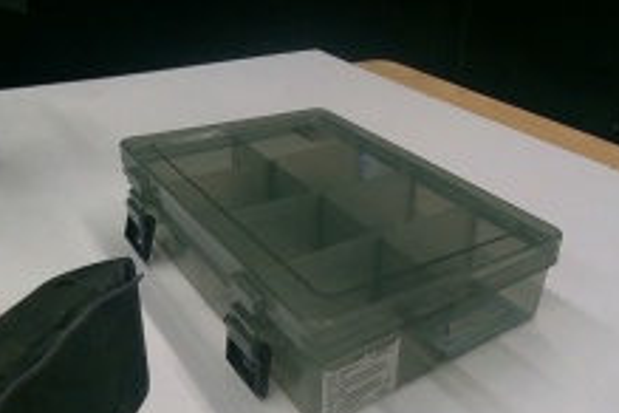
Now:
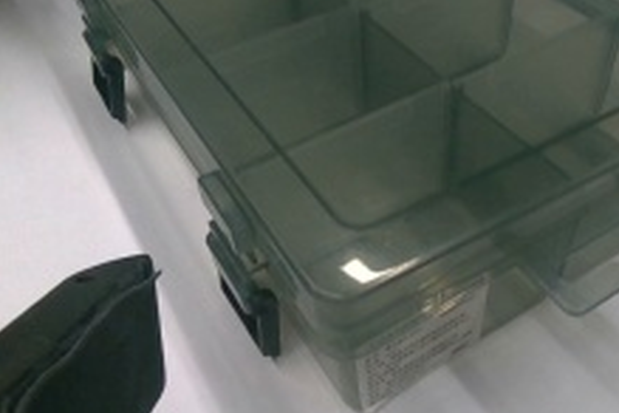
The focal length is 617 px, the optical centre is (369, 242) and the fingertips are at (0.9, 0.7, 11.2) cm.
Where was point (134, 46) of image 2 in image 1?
[179, 206]
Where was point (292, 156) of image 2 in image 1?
[289, 265]
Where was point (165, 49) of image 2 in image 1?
[201, 208]
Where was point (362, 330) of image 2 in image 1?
[329, 352]
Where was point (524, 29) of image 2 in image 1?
[421, 211]
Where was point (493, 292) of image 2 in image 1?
[403, 351]
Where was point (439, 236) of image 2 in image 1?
[373, 299]
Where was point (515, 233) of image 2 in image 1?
[413, 306]
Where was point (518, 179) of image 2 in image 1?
[413, 280]
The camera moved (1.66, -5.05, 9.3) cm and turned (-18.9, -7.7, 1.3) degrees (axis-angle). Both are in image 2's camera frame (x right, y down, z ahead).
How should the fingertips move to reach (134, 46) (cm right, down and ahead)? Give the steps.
Same point in image 1: (179, 206)
Lens distortion: small
Without the rotation = (179, 206) rotated by (18.9, 7.7, -1.3) degrees = (253, -2)
Shift in x = 253 - 134 = 119 px
Pixels from centre = 253 - 369 = -116 px
Depth = (focal length * move right - pixels from centre * move ahead) / shift = (617 * 1.66 - (-116) * 9.3) / 119 = (1024.22 - (-1078.8)) / 119 = 2103.02 / 119 = 17.7 cm
Right of the camera = (x - centre x) * depth / focal length = (134 - 369) * 17.7 / 617 = -6.7 cm
Down from the camera = (y - centre y) * depth / focal length = (46 - 242) * 17.7 / 617 = -5.6 cm
Offset = (right, down, depth) - fingertips = (-6.7, -5.6, 17.7) - (0.9, 0.7, 11.2) = (-7.6, -6.3, 6.5) cm
Between the fingers? no
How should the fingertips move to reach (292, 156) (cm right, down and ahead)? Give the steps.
Same point in image 1: (289, 265)
Lens distortion: small
Without the rotation = (289, 265) rotated by (18.9, 7.7, -1.3) degrees = (370, 57)
Shift in y = 57 - 156 = -99 px
Pixels from centre = 57 - 242 = -185 px
Depth = (focal length * move down - pixels from centre * move ahead) / shift = (617 * (-5.05) - (-185) * 9.3) / (-99) = (-3115.85 - (-1720.5)) / (-99) = -1395.35 / (-99) = 14.1 cm
Right of the camera = (x - centre x) * depth / focal length = (292 - 369) * 14.1 / 617 = -1.8 cm
Down from the camera = (y - centre y) * depth / focal length = (156 - 242) * 14.1 / 617 = -2.0 cm
Offset = (right, down, depth) - fingertips = (-1.8, -2.0, 14.1) - (0.9, 0.7, 11.2) = (-2.7, -2.7, 2.9) cm
Between the fingers? no
